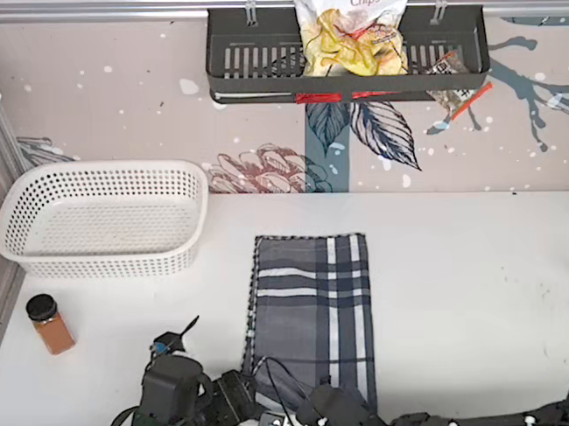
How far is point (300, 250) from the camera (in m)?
1.165
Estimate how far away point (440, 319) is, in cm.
106.4
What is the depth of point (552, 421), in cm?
53.5
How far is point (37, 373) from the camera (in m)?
1.012
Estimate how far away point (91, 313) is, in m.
1.075
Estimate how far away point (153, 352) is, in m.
0.817
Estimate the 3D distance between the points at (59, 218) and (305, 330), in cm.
52.8
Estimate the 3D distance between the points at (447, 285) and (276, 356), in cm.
33.3
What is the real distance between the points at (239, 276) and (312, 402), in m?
0.411
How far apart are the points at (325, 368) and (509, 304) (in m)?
0.347
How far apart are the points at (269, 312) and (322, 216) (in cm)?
26.8
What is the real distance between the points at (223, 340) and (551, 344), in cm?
53.5
